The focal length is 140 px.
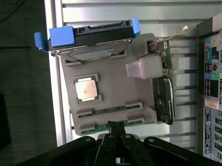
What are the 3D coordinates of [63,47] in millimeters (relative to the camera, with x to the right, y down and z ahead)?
(-54, -43, 156)

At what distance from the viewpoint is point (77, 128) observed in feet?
1.037

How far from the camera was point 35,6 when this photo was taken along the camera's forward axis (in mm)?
1094

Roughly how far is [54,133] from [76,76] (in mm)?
1055

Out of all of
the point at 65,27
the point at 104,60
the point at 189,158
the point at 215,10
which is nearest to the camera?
the point at 189,158

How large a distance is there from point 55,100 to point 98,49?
0.612 ft

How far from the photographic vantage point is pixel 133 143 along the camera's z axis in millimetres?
97

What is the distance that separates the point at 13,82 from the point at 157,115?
1.240m

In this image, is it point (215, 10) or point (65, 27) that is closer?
point (65, 27)

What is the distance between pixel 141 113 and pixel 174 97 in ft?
0.309

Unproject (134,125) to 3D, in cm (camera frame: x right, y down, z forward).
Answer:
(5.2, 9.2, 30.4)

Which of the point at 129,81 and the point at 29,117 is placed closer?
the point at 129,81

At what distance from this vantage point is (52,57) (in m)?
0.305

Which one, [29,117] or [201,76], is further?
[29,117]

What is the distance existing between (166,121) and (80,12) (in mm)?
295

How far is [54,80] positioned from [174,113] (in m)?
0.262

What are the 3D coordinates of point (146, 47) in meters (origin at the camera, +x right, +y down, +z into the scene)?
(0.072, -0.075, 0.273)

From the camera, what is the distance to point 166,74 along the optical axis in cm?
25.2

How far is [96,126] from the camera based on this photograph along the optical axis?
12.20 inches

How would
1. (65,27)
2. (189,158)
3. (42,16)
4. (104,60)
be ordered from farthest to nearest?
(42,16)
(104,60)
(65,27)
(189,158)

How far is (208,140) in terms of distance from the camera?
13.08 inches

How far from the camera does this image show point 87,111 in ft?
0.965

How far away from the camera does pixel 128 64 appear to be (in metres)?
0.295
